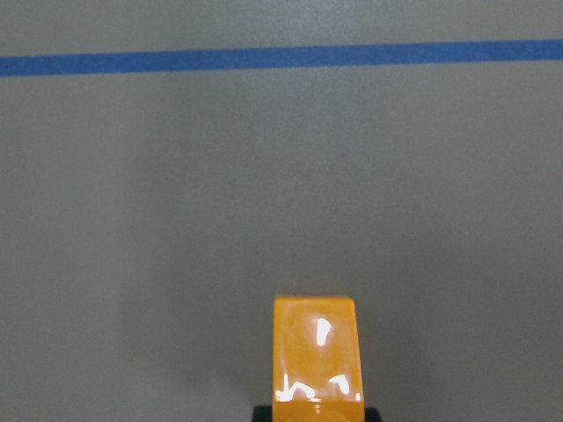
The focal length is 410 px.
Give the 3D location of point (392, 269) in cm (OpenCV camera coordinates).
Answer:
(4.8, 2.6, 17.8)

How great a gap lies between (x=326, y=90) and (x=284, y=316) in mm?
104

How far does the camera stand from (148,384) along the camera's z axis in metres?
0.176

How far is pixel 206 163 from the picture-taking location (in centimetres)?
18.7

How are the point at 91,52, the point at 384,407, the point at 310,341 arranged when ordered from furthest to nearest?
the point at 91,52 > the point at 384,407 > the point at 310,341

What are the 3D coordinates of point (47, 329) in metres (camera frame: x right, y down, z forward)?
(-0.104, 0.053, 0.180)

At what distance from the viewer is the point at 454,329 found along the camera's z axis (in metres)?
0.174

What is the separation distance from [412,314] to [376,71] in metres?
0.111

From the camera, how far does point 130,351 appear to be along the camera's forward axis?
17.8cm

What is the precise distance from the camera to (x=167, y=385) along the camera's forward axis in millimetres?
176

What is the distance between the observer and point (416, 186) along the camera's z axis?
0.182m

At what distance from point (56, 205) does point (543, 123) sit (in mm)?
225

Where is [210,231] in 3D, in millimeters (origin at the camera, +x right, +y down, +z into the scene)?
(-32, 10, 183)

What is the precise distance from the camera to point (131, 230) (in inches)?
7.25

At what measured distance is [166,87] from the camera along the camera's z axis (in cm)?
19.1

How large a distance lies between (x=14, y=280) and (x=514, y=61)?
0.818ft

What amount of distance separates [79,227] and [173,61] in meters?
0.089

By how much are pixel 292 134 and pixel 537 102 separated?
0.112 m

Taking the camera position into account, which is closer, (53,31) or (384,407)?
(384,407)

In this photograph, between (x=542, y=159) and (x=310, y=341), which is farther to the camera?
(x=542, y=159)

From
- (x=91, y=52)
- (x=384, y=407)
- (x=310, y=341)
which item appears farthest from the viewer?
(x=91, y=52)

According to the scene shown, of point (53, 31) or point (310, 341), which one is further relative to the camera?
point (53, 31)

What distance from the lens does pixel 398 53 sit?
18.9cm
